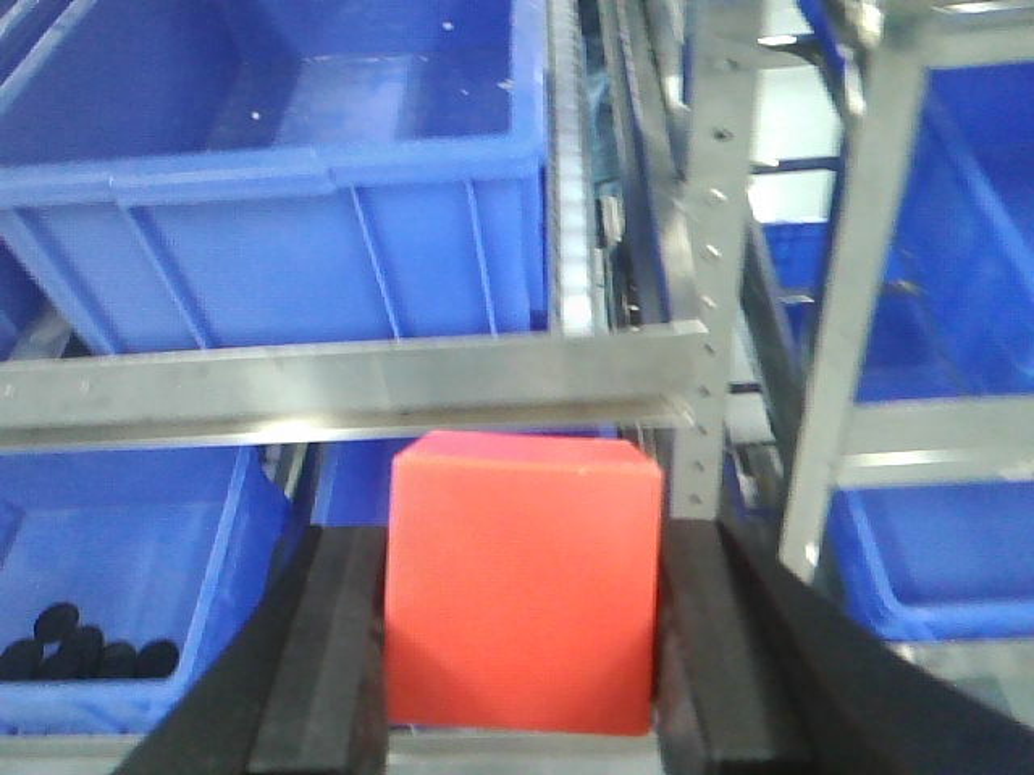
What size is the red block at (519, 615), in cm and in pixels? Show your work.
True size ≈ 3.8 cm
Edge pixels: (514, 729), (529, 437)
Apparent size = √((529 - 514)² + (729 - 437)²) = 292 px
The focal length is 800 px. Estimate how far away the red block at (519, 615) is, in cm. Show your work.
Distance from the camera = focal length · true size / apparent size = 800 · 3.8 / 292 = 10.4 cm
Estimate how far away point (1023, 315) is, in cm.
64.9
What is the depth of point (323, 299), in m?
0.540
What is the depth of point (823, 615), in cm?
8.7
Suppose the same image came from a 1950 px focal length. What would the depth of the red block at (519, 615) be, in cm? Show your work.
Distance from the camera = focal length · true size / apparent size = 1950 · 3.8 / 292 = 25.4 cm
